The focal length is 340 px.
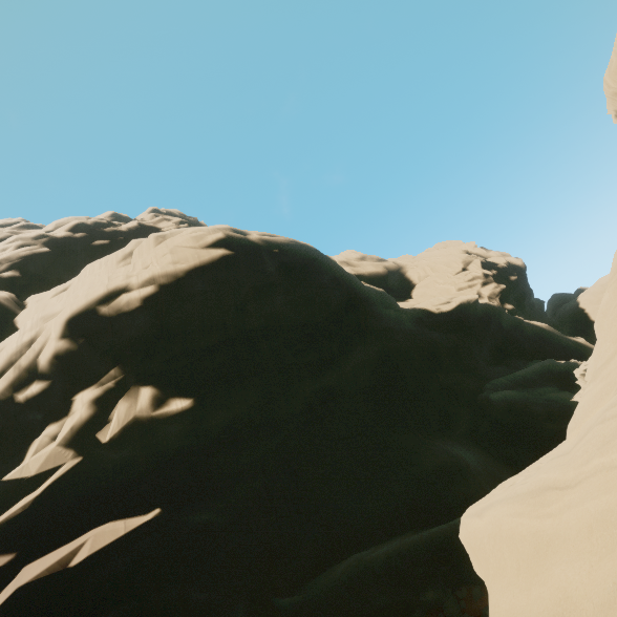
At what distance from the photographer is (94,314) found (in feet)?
78.6

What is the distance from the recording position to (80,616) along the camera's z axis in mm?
15583

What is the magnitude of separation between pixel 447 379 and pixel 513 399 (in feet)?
22.9

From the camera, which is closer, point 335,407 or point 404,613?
point 404,613

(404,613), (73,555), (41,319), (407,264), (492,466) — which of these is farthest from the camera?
(407,264)

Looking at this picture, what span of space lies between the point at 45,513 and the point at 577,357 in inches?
2264

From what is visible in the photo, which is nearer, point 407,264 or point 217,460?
point 217,460

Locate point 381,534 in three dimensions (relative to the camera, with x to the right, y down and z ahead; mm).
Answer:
(4344, 13528, 19833)

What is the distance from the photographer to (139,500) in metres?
19.4

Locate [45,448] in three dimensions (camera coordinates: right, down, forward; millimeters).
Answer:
(-16121, 8600, 20125)

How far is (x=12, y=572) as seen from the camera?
51.2ft

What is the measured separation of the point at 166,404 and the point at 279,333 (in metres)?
11.9

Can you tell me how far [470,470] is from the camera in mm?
24511

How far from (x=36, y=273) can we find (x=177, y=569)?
1545 inches

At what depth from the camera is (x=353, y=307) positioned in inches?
1342

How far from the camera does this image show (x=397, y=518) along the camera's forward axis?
20844 mm

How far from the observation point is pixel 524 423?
93.4 feet

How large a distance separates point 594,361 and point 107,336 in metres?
26.9

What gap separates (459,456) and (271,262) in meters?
23.6

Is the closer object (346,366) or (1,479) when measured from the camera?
(1,479)

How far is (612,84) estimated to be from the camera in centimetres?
2818

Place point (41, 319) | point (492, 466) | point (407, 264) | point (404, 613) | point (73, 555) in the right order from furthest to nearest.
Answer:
point (407, 264)
point (492, 466)
point (41, 319)
point (404, 613)
point (73, 555)

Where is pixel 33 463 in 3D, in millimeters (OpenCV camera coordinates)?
(-16302, 9168, 19390)
